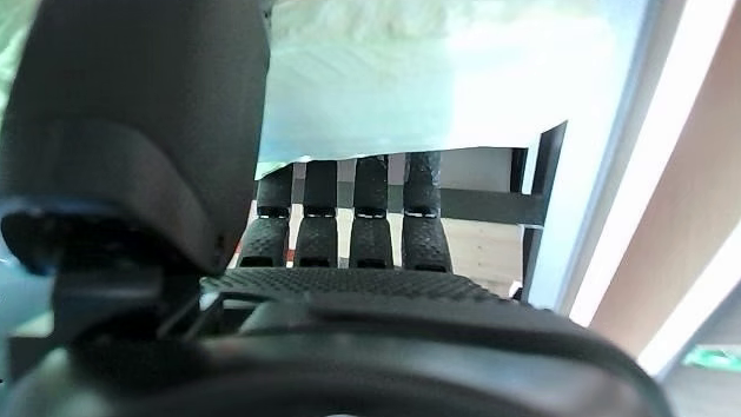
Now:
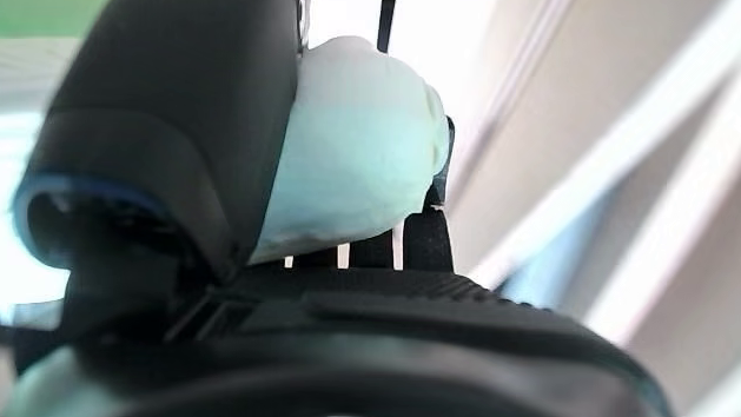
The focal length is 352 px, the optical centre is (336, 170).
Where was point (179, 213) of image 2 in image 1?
on the gripper
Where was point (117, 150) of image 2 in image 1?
on the gripper
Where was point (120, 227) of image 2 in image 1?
on the gripper
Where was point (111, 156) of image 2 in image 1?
on the gripper
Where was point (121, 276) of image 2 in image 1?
on the gripper
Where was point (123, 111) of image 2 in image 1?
on the gripper
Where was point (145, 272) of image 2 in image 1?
on the gripper
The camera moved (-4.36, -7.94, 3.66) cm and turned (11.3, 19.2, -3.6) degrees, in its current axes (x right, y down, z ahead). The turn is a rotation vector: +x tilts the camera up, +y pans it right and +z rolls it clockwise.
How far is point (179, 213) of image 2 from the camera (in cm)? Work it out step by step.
In image 1: it moves with the camera, so can't triangulate
Depth ~ 5.2 cm
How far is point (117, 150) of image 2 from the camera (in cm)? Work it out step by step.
In image 1: it moves with the camera, so can't triangulate
Depth ~ 5.1 cm
